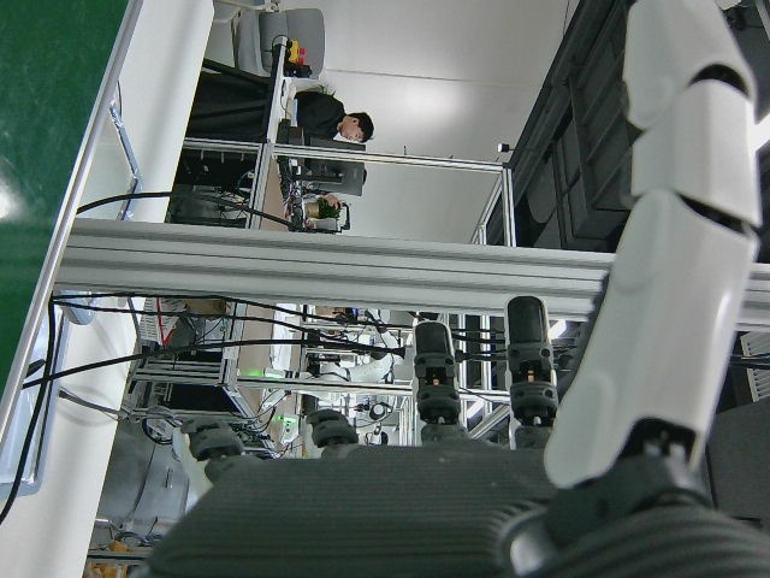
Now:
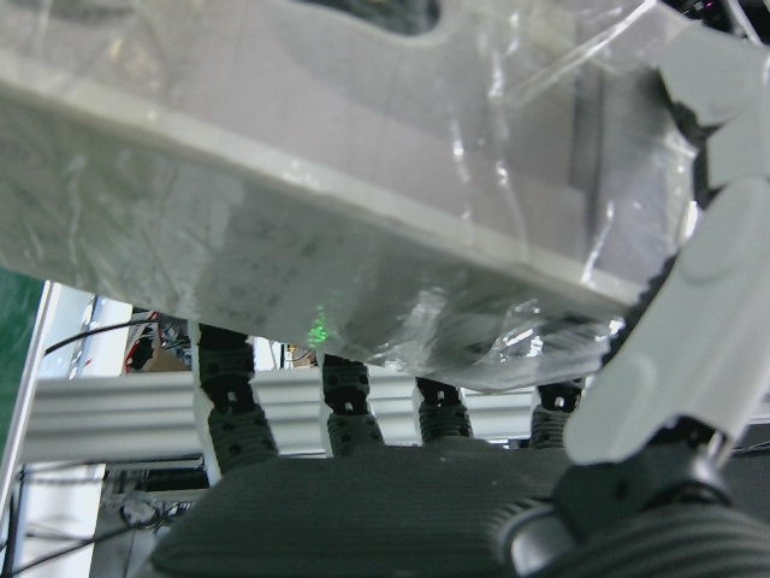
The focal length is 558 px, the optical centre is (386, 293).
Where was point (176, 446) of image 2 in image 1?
[195, 286]
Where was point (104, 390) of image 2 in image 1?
[136, 234]
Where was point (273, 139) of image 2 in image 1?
out of view
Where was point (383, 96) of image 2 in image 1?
out of view
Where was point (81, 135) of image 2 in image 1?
out of view
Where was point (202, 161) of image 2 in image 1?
out of view
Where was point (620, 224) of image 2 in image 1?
out of view
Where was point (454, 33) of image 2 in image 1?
out of view
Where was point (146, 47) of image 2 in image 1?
out of view
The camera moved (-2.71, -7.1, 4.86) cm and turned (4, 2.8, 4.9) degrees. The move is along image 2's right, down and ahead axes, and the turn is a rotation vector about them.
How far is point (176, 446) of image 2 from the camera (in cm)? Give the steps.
Same point in image 1: (195, 286)
Lens distortion: small
Corrected for the turn = (195, 286) rotated by (-4, -2.8, -4.9) degrees = (165, 343)
Shift in y = 343 - 446 = -103 px
Pixels from centre = 343 - 293 = 50 px
Depth = (focal length * move down - pixels from centre * move ahead) / shift = (558 * (-7.1) - 50 * 4.86) / (-103) = (-3961.8 - 243) / (-103) = -4204.8 / (-103) = 40.8 cm
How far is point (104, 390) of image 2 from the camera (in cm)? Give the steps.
Same point in image 1: (136, 234)
Lens distortion: small
Corrected for the turn = (136, 234) rotated by (-4, -2.8, -4.9) degrees = (101, 295)
Shift in y = 295 - 390 = -95 px
Pixels from centre = 295 - 293 = 2 px
Depth = (focal length * move down - pixels from centre * move ahead) / shift = (558 * (-7.1) - 2 * 4.86) / (-95) = (-3961.8 - 9.72) / (-95) = -3971.52 / (-95) = 41.8 cm
